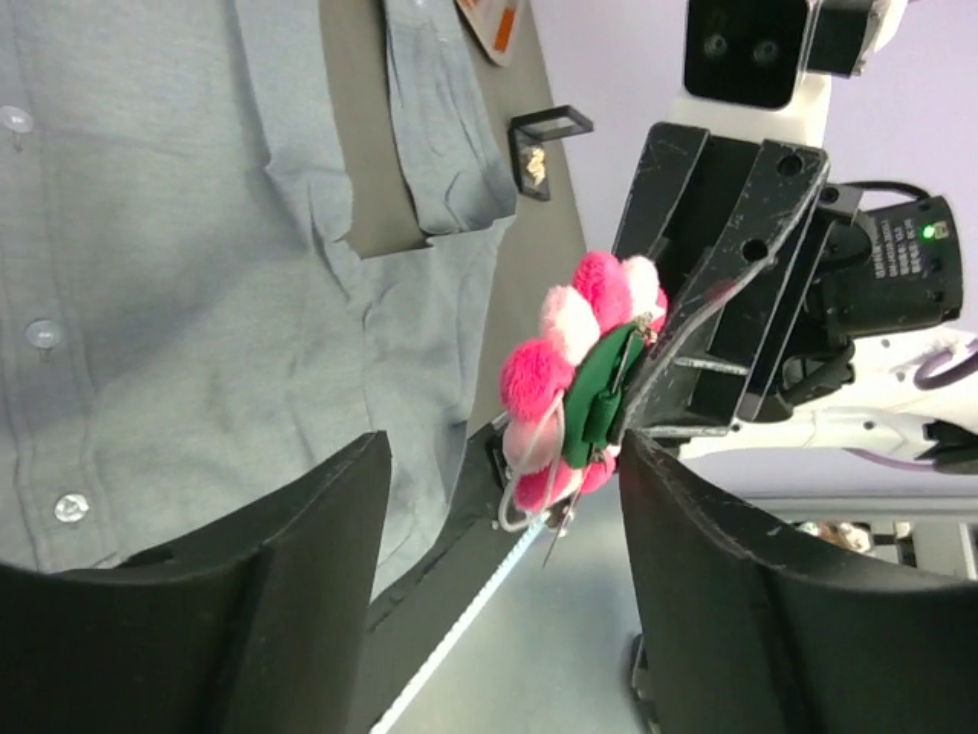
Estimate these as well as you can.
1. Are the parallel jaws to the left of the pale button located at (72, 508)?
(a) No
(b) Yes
a
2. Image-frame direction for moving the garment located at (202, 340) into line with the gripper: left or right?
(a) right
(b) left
a
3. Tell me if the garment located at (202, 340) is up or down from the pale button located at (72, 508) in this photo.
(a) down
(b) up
b
